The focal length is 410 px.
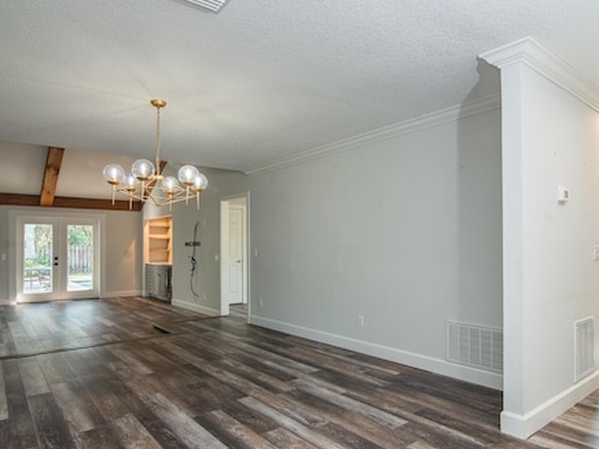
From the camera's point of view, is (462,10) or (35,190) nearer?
(462,10)

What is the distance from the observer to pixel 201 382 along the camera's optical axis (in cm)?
374

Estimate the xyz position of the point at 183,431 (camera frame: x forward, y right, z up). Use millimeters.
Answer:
(2715, -779, -1400)

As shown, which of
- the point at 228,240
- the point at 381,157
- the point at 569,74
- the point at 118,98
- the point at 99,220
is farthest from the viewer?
the point at 99,220

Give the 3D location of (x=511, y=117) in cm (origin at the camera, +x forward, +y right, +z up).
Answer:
(264, 138, 69)

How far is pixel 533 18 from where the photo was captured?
229 cm

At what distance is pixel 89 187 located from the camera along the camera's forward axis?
9691mm

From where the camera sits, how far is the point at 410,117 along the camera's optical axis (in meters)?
4.02

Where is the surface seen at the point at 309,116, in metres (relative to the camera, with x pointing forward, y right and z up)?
(4.02, 0.11, 1.04)

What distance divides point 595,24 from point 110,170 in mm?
3904

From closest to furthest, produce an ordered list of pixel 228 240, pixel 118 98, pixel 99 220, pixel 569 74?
pixel 569 74
pixel 118 98
pixel 228 240
pixel 99 220

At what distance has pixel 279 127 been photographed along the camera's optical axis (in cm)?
436

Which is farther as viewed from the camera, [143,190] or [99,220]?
[99,220]

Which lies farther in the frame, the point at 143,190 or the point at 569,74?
the point at 143,190

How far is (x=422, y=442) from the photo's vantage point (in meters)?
2.47

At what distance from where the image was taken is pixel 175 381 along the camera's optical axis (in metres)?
3.79

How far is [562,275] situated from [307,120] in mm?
2635

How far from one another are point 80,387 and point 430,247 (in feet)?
11.4

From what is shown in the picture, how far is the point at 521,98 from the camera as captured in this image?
102 inches

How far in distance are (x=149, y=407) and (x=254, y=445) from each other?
3.63ft

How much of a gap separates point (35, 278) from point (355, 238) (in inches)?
337

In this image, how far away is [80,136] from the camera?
4.71 meters

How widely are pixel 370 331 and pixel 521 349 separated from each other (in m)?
2.17
